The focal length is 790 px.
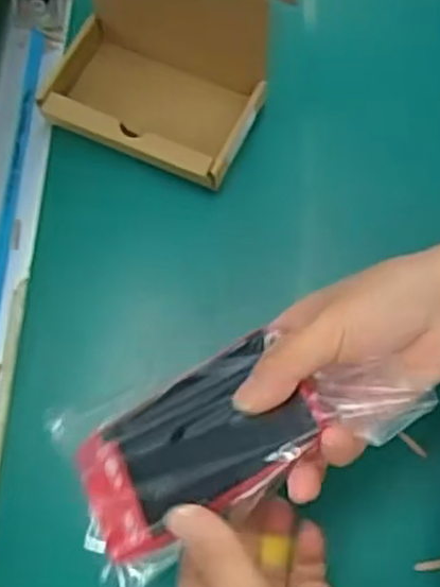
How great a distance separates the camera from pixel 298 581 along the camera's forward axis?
0.387 metres

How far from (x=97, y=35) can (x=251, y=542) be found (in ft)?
1.172

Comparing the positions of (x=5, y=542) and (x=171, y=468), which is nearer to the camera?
(x=171, y=468)

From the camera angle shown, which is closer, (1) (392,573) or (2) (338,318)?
(2) (338,318)

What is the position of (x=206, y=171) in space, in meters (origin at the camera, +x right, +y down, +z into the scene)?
(-0.009, -0.078, 0.503)

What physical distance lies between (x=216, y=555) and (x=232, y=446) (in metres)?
0.047

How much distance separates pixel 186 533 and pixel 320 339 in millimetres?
100

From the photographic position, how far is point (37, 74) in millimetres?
564

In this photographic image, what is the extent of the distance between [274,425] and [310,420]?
1.7 cm

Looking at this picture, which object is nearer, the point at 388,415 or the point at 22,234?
the point at 388,415

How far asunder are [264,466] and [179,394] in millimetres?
54

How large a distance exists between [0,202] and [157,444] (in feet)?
0.753

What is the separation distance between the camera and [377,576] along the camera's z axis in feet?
1.459

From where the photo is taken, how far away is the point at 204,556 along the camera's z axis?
1.127 feet

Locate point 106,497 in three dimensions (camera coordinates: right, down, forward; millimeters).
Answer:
(-52, 94, 383)

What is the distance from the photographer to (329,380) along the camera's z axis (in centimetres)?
35.3

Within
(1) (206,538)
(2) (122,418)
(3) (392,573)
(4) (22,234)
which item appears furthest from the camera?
(4) (22,234)

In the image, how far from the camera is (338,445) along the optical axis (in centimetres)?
34.9

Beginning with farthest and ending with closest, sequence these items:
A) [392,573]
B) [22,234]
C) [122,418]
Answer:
1. [22,234]
2. [392,573]
3. [122,418]

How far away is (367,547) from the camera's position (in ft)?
1.472

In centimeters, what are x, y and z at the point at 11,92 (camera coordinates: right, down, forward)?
(-14.5, -14.0, 55.4)

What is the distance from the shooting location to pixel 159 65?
554 mm

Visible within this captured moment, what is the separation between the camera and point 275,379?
352 mm
